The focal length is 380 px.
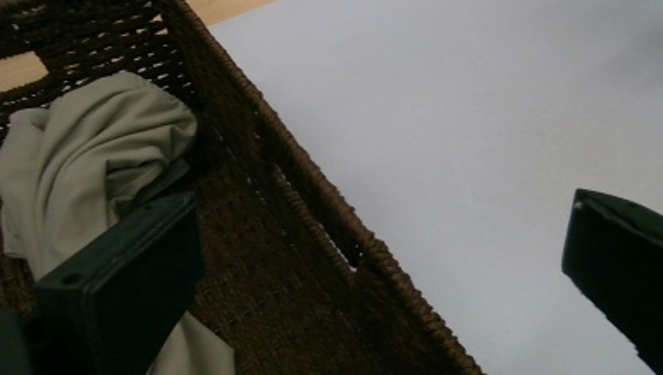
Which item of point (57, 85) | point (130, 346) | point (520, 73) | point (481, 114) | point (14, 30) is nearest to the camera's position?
point (130, 346)

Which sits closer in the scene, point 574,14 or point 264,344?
point 264,344

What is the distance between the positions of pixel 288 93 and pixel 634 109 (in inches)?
12.95

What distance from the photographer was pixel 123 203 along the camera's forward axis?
226 mm

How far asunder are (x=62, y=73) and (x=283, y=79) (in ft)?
0.56

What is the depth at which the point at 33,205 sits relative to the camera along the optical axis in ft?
0.66

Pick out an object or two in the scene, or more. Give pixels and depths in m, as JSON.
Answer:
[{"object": "white tabletop", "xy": [479, 119], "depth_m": 0.333}, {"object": "cloth", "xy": [88, 157], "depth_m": 0.212}]

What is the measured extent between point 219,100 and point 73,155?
0.285ft

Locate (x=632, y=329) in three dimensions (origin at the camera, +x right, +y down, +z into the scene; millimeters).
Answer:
(58, 28, 71)

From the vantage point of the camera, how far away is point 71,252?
18.9cm

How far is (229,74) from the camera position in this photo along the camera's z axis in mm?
187

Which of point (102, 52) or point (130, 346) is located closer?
point (130, 346)

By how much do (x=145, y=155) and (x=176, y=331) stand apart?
10.4 cm

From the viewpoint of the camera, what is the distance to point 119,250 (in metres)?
0.07

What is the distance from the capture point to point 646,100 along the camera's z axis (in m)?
0.35

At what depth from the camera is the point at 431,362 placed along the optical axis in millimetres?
133

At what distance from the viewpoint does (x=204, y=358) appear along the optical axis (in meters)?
0.20

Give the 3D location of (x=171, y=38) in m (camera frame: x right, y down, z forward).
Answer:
(-0.116, -0.108, 0.271)
